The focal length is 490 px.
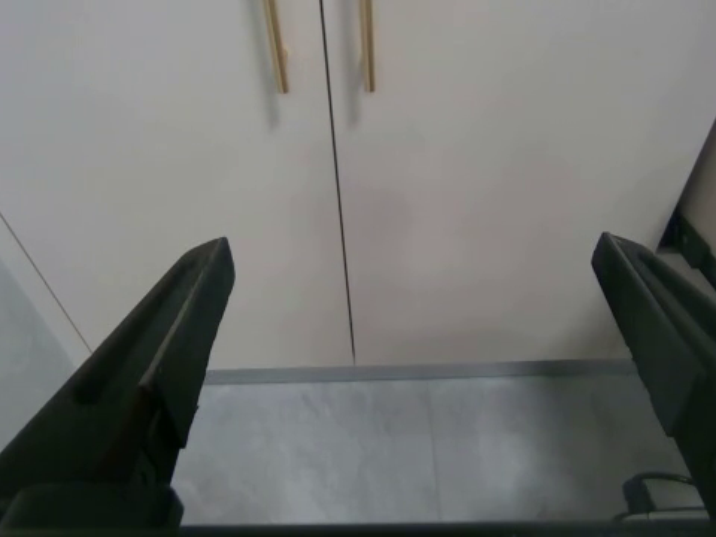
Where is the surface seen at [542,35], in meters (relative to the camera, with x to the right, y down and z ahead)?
(0.175, -0.222, 0.447)

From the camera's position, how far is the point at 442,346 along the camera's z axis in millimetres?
775

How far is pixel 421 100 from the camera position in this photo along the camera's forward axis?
1.613 feet

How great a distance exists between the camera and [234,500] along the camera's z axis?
761 millimetres

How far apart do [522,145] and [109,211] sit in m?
0.482

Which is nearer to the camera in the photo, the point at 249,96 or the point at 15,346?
the point at 249,96

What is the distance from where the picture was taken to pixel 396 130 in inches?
20.27

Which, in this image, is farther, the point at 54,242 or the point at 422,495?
the point at 422,495

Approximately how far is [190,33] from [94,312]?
0.428 m

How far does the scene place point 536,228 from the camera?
0.605 metres

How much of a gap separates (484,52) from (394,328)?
0.418 m

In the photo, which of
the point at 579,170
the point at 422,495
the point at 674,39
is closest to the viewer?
the point at 674,39

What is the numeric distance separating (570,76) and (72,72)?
0.487 m

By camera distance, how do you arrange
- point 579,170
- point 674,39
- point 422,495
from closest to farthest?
point 674,39, point 579,170, point 422,495

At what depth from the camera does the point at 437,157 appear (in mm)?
536

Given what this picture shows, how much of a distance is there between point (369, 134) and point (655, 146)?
1.065ft

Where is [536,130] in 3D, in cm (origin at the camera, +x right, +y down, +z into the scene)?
(19.4, -15.0, 51.3)

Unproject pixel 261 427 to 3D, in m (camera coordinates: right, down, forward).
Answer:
(-0.169, 0.280, 0.851)

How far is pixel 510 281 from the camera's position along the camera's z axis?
67.0 centimetres

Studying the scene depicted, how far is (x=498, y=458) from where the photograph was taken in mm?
784

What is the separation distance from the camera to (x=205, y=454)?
0.817 metres

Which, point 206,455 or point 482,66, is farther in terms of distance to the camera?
point 206,455

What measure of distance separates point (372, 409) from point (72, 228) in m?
0.550
